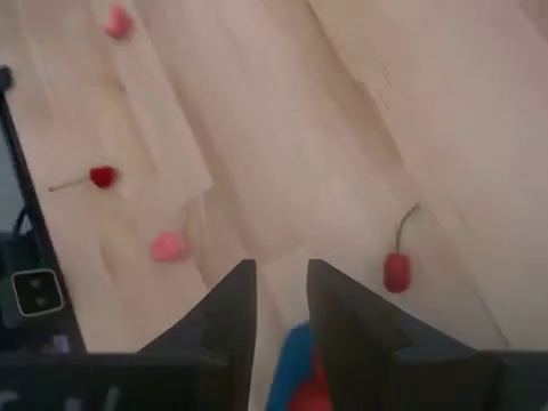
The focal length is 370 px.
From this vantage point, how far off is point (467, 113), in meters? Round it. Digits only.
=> 0.26
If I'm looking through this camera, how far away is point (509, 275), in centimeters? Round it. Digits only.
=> 24
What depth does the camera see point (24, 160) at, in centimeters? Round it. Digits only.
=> 39
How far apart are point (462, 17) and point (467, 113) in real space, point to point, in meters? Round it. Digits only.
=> 0.07
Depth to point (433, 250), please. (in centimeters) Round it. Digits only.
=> 26
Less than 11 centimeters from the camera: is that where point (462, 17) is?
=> No
